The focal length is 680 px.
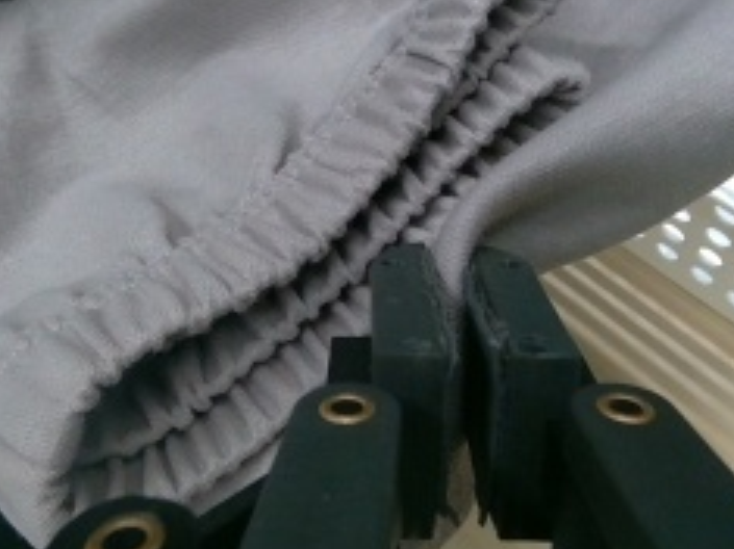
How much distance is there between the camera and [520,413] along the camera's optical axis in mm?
78

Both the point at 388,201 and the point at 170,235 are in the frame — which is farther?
the point at 170,235

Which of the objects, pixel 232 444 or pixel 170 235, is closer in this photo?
pixel 232 444

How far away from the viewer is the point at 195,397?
0.418ft

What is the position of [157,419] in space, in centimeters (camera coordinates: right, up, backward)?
(-3.9, -2.7, -12.7)

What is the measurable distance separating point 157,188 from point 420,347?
0.343 ft

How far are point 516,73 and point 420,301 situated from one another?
0.176ft

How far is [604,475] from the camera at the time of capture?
6.3 cm

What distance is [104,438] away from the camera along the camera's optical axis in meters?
0.123

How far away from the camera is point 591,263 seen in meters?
0.276

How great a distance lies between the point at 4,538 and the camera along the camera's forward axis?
1.166 ft

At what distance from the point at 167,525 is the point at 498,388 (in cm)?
3.9

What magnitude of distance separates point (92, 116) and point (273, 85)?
49mm

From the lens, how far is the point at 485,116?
0.118 m

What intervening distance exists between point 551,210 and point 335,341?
0.054 m

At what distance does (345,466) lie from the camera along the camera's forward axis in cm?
6.3

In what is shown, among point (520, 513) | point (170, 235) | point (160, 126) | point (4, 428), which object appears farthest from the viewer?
point (160, 126)

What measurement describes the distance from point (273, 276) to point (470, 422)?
45mm

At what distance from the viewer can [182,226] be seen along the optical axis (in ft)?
0.497

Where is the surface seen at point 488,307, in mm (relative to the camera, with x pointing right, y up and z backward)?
(16, -4, -90)

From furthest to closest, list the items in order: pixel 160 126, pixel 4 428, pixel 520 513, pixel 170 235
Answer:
1. pixel 160 126
2. pixel 170 235
3. pixel 4 428
4. pixel 520 513

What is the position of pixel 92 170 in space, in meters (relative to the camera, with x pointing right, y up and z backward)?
(-0.069, 0.027, -0.172)

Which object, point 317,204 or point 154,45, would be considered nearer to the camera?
point 317,204
